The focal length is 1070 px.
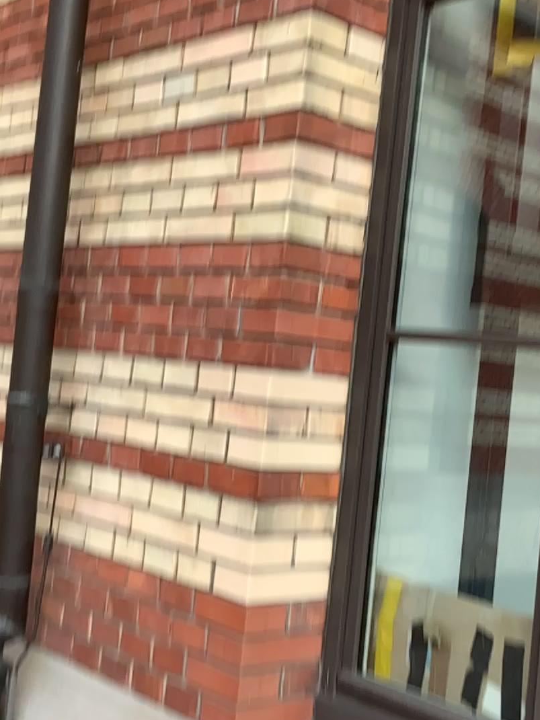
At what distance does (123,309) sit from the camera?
2.70m

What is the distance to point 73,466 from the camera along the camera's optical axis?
2814 mm

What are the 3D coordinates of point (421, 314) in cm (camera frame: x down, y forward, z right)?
(-11, 269, 38)

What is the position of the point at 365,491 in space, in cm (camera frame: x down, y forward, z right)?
(29, 243, 22)

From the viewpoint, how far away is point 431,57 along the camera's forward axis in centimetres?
266

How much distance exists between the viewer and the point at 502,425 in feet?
8.90

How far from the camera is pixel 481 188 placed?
2.62 meters

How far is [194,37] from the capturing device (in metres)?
2.58

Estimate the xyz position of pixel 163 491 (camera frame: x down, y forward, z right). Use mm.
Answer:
(306, 2528, -248)

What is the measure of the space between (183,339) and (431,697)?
37.9 inches

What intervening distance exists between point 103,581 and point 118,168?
105 centimetres

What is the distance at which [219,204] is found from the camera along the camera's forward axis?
2472 millimetres

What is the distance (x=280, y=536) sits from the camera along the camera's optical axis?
2343 millimetres

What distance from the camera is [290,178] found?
7.61 ft
